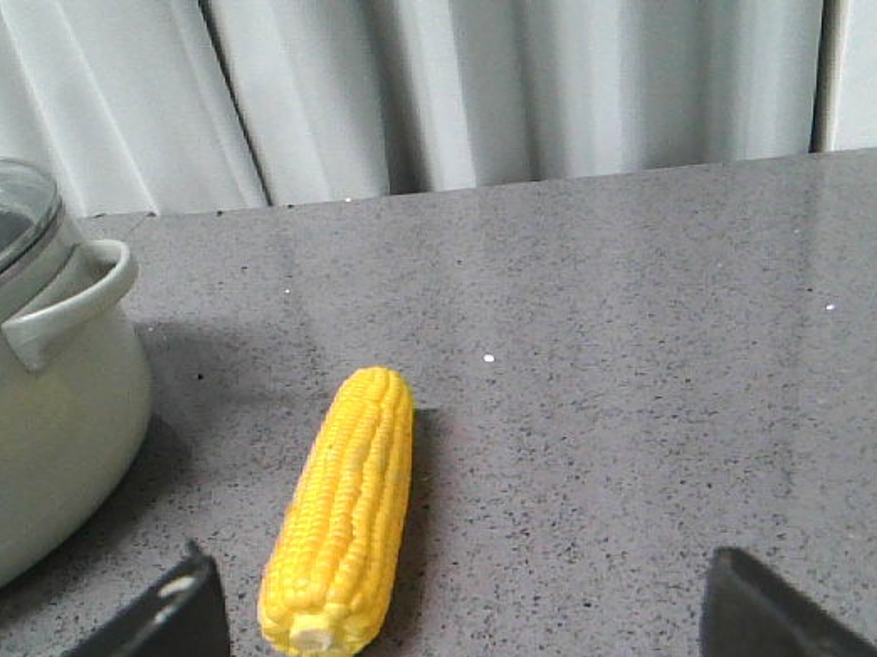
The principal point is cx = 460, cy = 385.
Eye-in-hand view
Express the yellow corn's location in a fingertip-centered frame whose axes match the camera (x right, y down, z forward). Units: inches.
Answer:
(-1.9, 1.5, 7.1)
